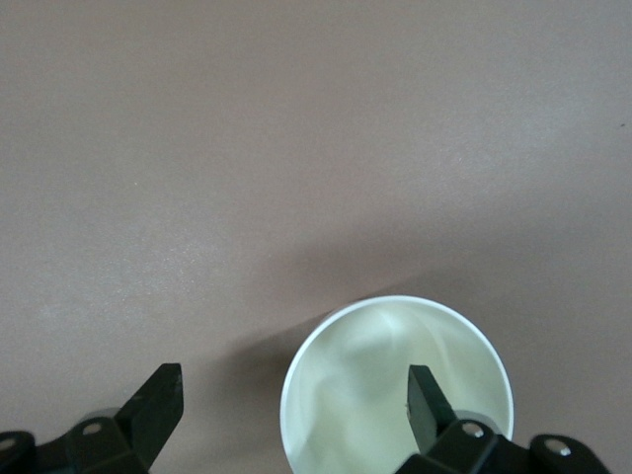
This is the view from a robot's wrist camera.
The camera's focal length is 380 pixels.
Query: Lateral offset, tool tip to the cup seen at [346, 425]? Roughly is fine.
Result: right: 2 cm
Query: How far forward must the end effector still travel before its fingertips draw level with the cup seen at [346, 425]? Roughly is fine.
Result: about 2 cm
